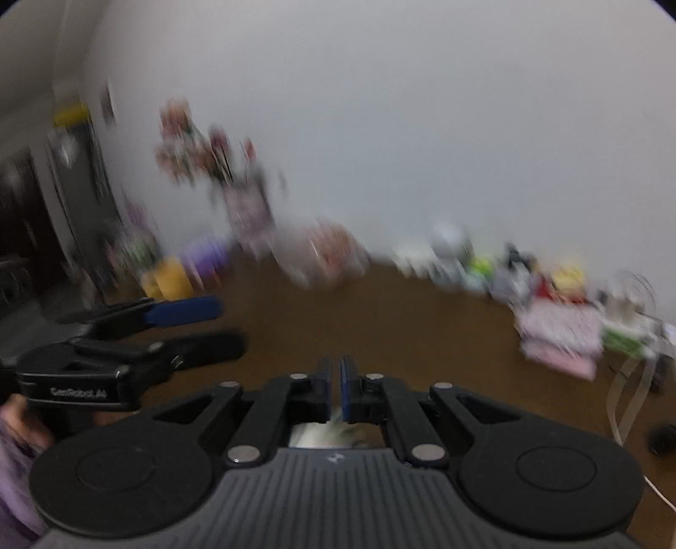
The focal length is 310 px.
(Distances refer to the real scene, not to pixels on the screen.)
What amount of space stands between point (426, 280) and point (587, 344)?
16.37 inches

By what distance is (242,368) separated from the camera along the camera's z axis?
58.1cm

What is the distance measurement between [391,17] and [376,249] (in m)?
0.592

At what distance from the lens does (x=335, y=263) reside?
82.6 cm

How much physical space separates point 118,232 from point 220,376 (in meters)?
2.687

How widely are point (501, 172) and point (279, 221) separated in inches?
27.88

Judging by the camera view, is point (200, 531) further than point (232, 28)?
No

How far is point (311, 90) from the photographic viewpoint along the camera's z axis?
2.318 ft

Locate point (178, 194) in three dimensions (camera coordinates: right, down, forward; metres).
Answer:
(-0.825, -0.474, 1.415)

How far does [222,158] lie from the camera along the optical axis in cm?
102.5

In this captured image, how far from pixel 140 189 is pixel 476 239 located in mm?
2037

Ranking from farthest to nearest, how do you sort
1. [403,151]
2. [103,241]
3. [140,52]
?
[103,241]
[140,52]
[403,151]

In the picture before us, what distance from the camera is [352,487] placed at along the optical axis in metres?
0.047

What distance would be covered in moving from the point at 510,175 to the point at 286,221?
690 millimetres

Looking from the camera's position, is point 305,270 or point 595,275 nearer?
point 595,275

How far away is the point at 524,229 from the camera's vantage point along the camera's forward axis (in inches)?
22.44

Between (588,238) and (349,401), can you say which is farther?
(588,238)

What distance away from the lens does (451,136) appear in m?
0.573

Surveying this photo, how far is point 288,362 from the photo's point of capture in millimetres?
574

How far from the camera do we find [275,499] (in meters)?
0.043

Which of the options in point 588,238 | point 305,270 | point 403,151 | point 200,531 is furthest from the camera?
point 305,270

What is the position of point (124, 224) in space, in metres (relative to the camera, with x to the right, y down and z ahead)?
(-1.913, -0.549, 2.287)

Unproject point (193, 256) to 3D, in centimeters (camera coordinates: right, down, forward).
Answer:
(-48.3, -10.0, 96.1)
